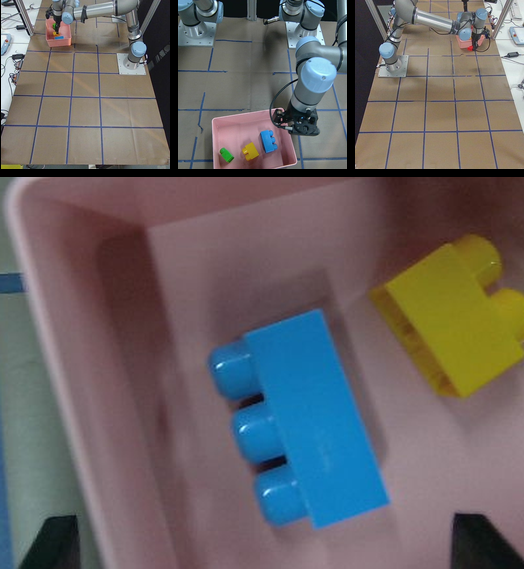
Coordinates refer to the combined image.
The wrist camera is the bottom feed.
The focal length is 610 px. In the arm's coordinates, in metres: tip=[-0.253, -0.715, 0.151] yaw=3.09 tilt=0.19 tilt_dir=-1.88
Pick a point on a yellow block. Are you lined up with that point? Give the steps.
Yellow block: pixel (456, 318)
Spot straight below the gripper: (238, 445)
Offset right in the picture: about 0.101 m
Offset up in the picture: about 0.057 m
Picture right, in the arm's axes = (cos(yaw), sin(yaw)) = (cos(3.09), sin(3.09)) = (-0.999, 0.052)
Picture up, in the arm's axes = (-sin(yaw), cos(yaw)) = (-0.052, -0.999)
Move = offset right * picture right + offset up * picture up = 0.101 * (-0.999, 0.052) + 0.057 * (-0.052, -0.999) = (-0.104, -0.052) m
New position = tip + move = (-0.253, -0.715) + (-0.104, -0.052) = (-0.357, -0.767) m
Distance to move = sqrt((-0.104)^2 + (-0.052)^2) = 0.116 m
Lined up (within 0.02 m)? 0.116 >= 0.02, so no
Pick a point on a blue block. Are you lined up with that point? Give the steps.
Blue block: pixel (311, 437)
Spot straight below the gripper: (238, 445)
Offset right in the picture: about 0.033 m
Offset up in the picture: about 0.004 m
Picture right, in the arm's axes = (cos(yaw), sin(yaw)) = (cos(3.09), sin(3.09)) = (-0.999, 0.052)
Picture up, in the arm's axes = (-sin(yaw), cos(yaw)) = (-0.052, -0.999)
Move = offset right * picture right + offset up * picture up = 0.033 * (-0.999, 0.052) + 0.004 * (-0.052, -0.999) = (-0.033, -0.002) m
New position = tip + move = (-0.253, -0.715) + (-0.033, -0.002) = (-0.286, -0.717) m
Distance to move = sqrt((-0.033)^2 + (-0.002)^2) = 0.033 m
Lined up (within 0.02 m)? 0.033 >= 0.02, so no
